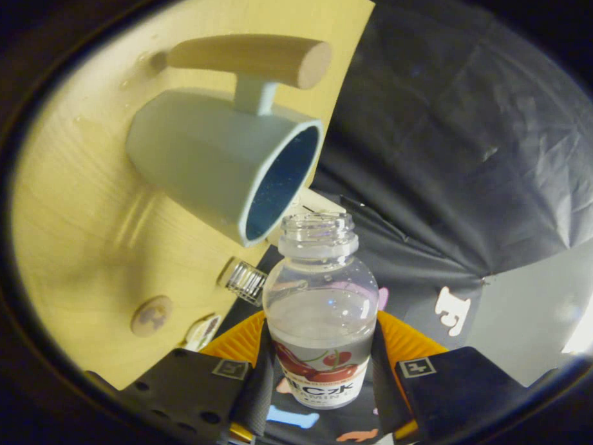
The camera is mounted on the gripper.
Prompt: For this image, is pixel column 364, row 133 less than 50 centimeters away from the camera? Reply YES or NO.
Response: NO

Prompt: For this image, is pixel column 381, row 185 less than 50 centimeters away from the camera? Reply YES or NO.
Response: NO

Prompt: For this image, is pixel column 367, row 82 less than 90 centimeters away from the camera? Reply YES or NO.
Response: YES

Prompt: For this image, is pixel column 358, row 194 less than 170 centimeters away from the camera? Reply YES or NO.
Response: YES

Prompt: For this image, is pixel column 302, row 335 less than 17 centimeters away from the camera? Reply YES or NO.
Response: YES

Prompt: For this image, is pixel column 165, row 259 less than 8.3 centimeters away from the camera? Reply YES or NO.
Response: NO

